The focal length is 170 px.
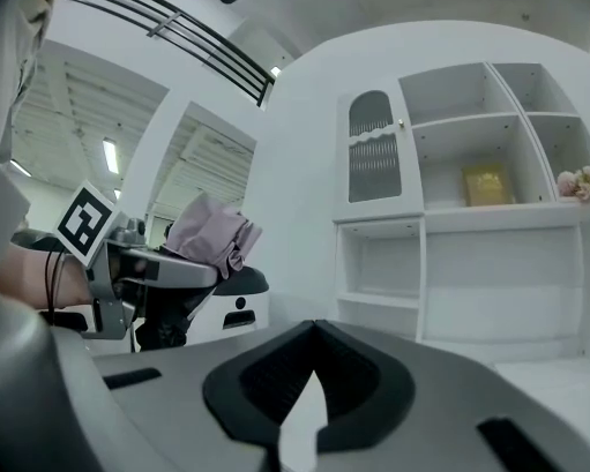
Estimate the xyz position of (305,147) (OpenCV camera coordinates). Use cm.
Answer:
(6.6, -64.0, 118.0)

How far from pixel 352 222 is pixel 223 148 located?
2314 mm

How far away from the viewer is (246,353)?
0.07 metres

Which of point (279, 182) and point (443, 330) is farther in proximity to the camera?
point (279, 182)

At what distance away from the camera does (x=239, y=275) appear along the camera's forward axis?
2.455 ft

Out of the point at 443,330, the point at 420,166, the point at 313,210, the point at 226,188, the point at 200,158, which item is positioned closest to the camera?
the point at 443,330

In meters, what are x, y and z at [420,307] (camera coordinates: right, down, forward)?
(0.327, 0.190, 0.371)

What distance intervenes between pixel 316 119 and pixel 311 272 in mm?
1107

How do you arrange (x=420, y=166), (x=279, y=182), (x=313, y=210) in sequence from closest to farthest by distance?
(x=420, y=166) → (x=313, y=210) → (x=279, y=182)

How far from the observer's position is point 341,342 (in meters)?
0.08

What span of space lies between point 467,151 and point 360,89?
534mm

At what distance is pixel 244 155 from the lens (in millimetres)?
2319

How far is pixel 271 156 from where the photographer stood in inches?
57.31

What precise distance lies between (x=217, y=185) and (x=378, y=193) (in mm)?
3429

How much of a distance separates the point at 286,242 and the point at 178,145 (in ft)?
7.62

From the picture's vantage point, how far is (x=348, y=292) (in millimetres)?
610

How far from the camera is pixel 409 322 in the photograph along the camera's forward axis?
1.794ft

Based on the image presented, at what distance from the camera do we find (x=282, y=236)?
1.15 m

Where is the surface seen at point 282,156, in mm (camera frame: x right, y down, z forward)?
(-110, -643, 1347)

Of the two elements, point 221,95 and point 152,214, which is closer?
point 221,95

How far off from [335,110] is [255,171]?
0.88 meters

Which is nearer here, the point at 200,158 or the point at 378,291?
the point at 378,291

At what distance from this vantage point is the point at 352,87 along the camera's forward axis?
0.99 metres
